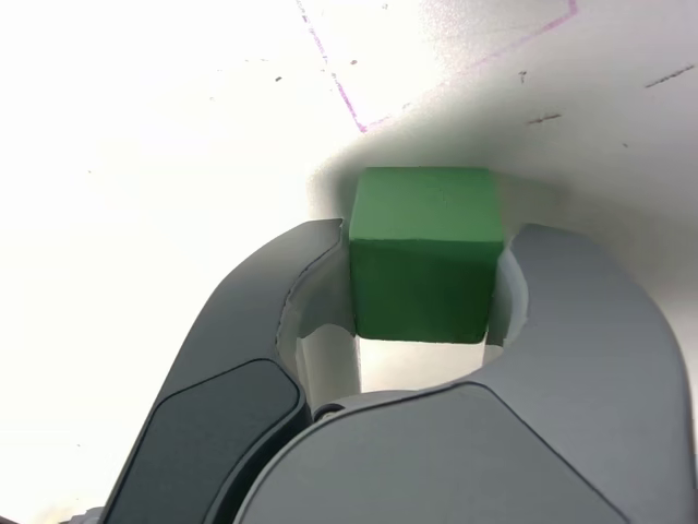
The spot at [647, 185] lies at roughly 13.1 centimetres from the camera.
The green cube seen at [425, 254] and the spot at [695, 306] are 12.6 centimetres apart.
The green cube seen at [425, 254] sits 10.5 centimetres from the camera.
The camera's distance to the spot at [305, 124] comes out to 13.3 centimetres.
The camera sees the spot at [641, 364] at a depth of 6.3 centimetres.
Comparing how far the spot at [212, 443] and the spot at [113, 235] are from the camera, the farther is the spot at [113, 235].
